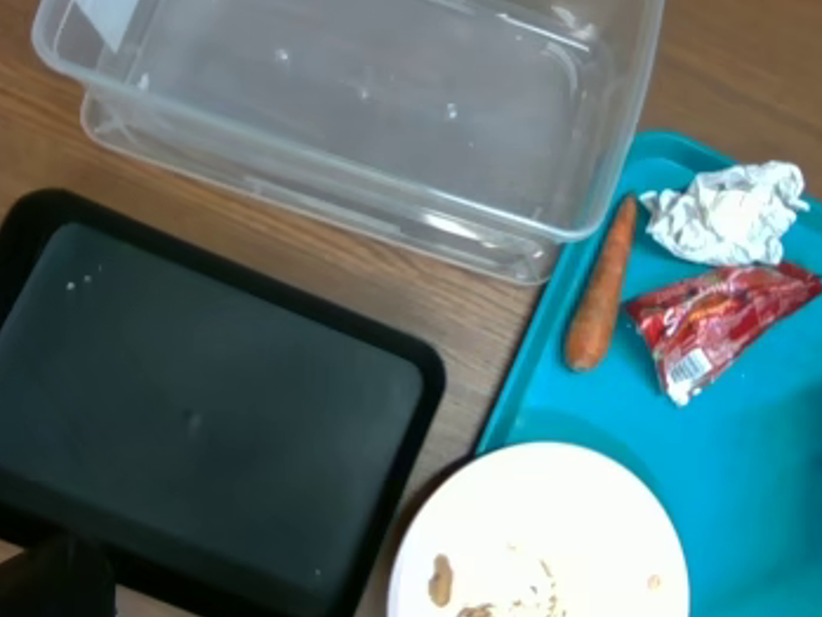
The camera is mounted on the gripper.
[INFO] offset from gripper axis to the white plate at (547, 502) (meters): right: 0.042, down: 0.245
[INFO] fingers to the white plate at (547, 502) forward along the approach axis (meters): 0.300
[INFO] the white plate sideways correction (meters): right: 0.042
